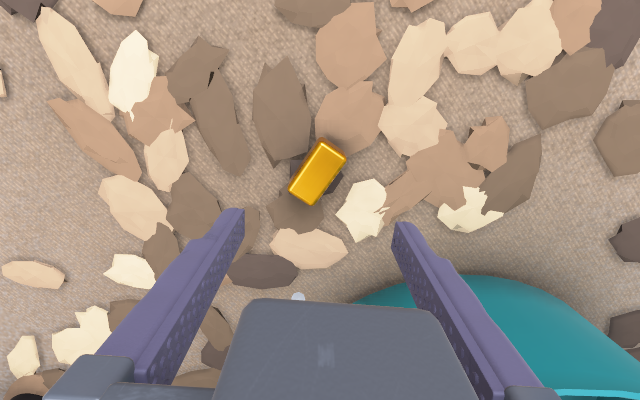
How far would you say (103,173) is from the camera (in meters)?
0.255

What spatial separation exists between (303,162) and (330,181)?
25 millimetres

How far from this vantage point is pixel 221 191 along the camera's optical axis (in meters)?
0.261

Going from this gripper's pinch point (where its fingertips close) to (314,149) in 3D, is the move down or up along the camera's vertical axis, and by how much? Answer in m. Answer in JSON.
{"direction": "up", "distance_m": 0.053}

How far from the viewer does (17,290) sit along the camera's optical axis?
29.6cm

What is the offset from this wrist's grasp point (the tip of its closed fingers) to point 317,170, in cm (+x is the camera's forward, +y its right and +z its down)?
(6.0, -0.2, -3.8)

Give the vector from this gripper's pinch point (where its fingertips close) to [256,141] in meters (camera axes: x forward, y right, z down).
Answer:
(0.078, -0.051, -0.063)

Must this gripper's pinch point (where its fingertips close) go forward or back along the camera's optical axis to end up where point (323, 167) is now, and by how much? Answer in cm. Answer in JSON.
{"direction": "forward", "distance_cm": 5.9}

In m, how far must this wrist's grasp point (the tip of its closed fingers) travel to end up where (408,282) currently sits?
0.055

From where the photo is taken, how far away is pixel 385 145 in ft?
0.812

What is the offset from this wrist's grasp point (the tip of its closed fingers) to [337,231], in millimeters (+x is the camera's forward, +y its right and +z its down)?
(106, 16, 12)

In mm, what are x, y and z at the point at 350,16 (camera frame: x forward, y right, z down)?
(213, 21, -128)

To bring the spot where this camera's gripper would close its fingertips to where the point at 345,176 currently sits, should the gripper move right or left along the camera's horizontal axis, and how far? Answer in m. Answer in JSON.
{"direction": "right", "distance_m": 0.022}

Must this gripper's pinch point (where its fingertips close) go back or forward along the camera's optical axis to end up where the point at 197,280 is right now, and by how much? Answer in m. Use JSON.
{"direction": "back", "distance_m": 0.065}

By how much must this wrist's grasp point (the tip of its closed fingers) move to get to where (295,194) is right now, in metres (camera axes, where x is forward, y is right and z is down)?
(0.067, -0.018, -0.020)

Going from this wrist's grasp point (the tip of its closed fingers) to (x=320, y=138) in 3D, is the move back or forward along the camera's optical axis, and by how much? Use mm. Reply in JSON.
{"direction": "forward", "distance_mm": 67}

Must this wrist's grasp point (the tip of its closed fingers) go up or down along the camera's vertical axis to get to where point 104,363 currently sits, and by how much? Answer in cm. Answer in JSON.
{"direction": "down", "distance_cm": 2.0}

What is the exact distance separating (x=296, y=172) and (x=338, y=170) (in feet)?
0.109

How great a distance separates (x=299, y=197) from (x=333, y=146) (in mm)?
47

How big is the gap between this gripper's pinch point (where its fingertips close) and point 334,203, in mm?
99
